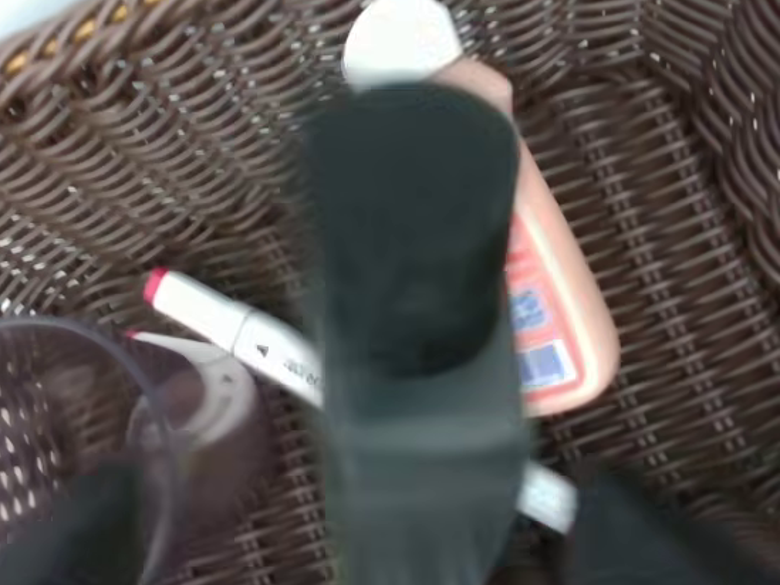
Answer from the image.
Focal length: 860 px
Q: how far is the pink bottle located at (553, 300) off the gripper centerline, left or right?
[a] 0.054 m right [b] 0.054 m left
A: a
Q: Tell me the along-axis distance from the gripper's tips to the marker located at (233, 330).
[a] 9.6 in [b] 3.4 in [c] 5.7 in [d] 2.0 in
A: c
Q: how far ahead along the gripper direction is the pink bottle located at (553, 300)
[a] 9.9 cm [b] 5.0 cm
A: a
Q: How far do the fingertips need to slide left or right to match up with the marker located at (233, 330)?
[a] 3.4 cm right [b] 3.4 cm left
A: b
